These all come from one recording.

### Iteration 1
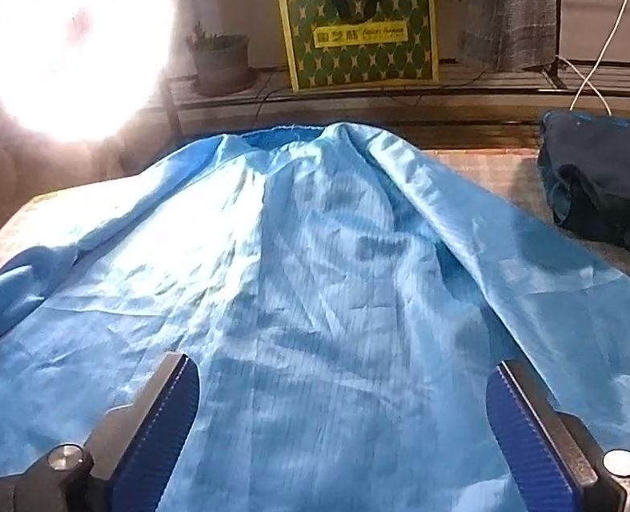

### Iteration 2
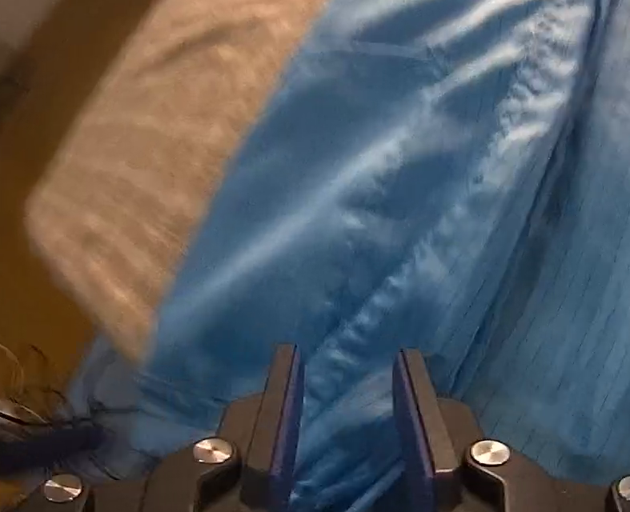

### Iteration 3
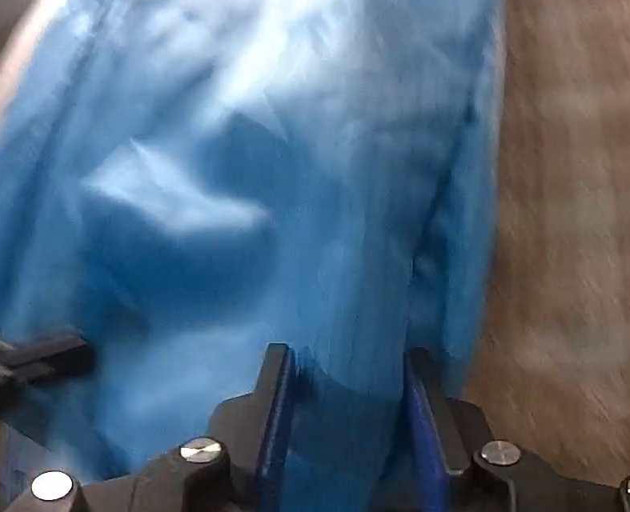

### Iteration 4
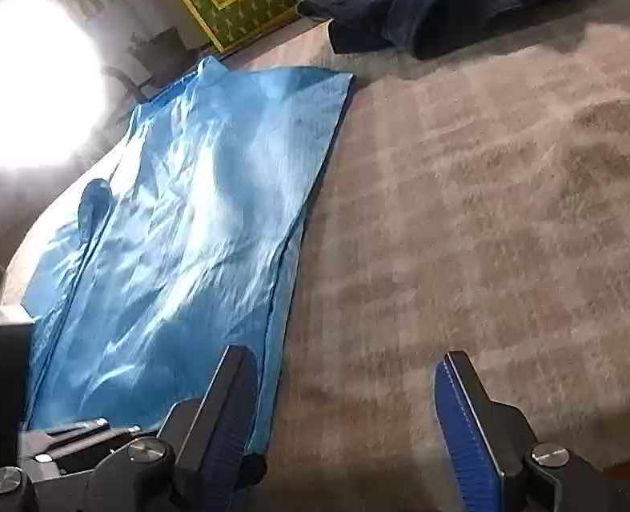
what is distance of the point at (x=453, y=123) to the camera Its depth is about 362 mm.
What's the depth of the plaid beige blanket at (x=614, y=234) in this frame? I'd estimate 229 mm.
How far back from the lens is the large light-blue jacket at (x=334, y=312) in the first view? That's 421 mm.
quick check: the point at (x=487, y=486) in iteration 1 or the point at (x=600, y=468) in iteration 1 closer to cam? The point at (x=600, y=468) in iteration 1 is nearer.
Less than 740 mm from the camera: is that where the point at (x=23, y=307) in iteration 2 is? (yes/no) no
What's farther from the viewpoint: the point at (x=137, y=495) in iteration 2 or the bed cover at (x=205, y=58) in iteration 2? The bed cover at (x=205, y=58) in iteration 2 is the farther one.
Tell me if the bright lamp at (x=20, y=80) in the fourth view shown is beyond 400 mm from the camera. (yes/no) yes
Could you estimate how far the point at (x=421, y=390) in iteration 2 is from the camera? Close to 100 mm.
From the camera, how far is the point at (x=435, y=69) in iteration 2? Looks like 180 mm.
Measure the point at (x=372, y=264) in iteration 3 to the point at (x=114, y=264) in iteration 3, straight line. Looks like 145 mm.
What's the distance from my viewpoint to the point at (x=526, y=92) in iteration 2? Around 155 mm.
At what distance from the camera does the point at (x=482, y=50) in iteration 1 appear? Close to 867 mm.
